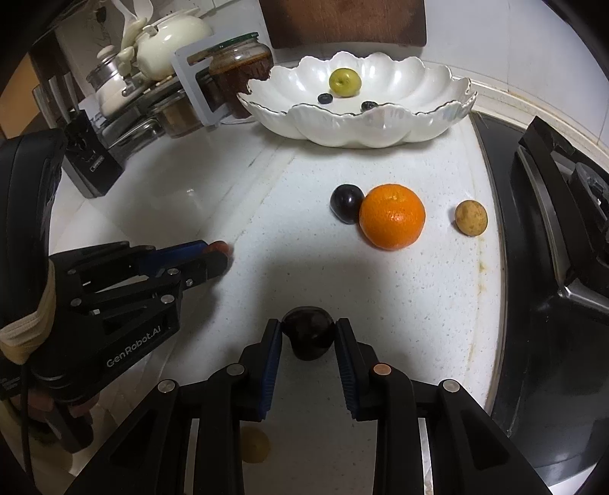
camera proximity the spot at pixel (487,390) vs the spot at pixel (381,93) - The spot at pixel (487,390).
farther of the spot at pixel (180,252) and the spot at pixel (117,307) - The spot at pixel (180,252).
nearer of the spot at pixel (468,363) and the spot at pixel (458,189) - The spot at pixel (468,363).
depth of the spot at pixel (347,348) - 9.0 centimetres.
